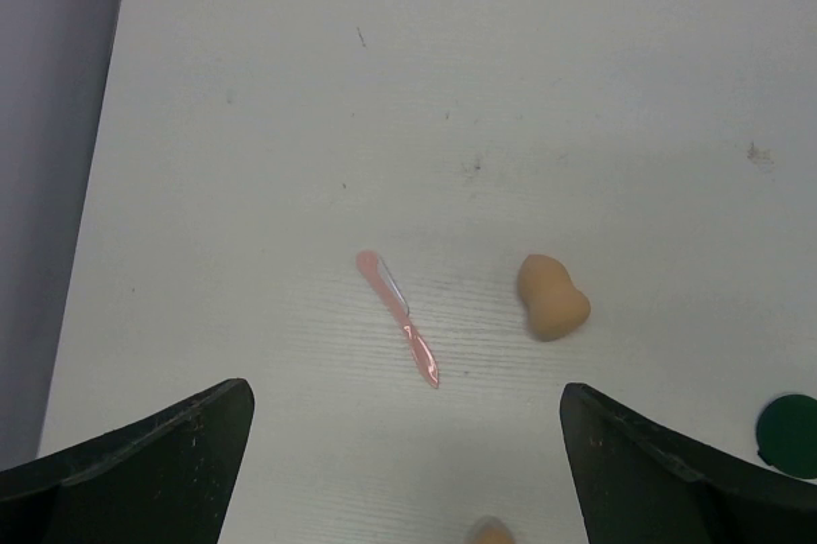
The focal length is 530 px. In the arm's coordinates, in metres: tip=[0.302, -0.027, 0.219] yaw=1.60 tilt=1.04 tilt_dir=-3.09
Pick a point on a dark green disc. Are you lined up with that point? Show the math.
Dark green disc: at (800, 431)
Going straight down, the gripper lands at: (429, 405)
Offset right in the picture ≈ 0.235 m
Offset up in the picture ≈ -0.017 m
Picture right, in the arm's axes = (cos(yaw), sin(yaw)) = (cos(1.60), sin(1.60)) = (-0.029, 1.000)
Picture up, in the arm's axes = (-sin(yaw), cos(yaw)) = (-1.000, -0.029)
Move = offset right · picture right + offset up · picture up = 0.235 · (-0.029, 1.000) + (-0.017) · (-1.000, -0.029) = (0.010, 0.235) m
Goal = tip + move = (0.302, -0.027) + (0.010, 0.235) = (0.312, 0.208) m
Distance to move = √(0.010² + 0.235²) = 0.235 m
Lined up (within 0.02 m)? 0.235 ≥ 0.02, so no
